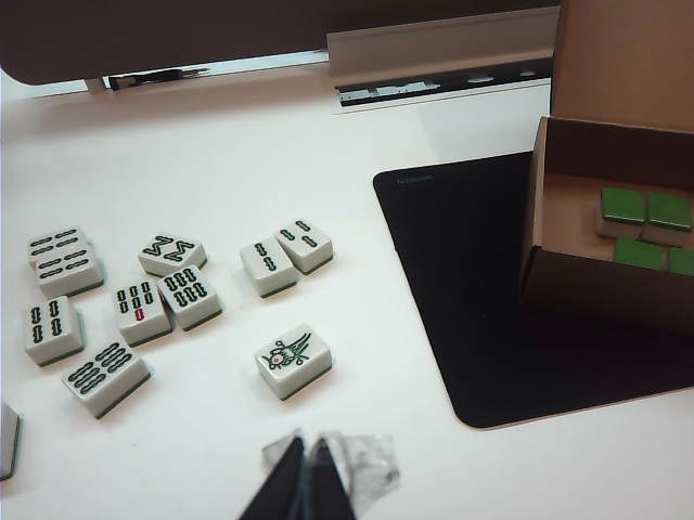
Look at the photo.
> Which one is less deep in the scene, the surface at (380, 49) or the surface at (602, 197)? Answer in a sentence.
Between the surface at (380, 49) and the surface at (602, 197), the one that comes first in depth is the surface at (602, 197).
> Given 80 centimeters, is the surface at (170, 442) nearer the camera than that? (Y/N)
Y
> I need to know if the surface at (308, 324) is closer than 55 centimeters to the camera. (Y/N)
Y
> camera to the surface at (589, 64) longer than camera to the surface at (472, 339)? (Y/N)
Y
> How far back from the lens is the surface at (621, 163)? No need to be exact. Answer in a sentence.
The camera sees the surface at (621, 163) at a depth of 47 centimeters.
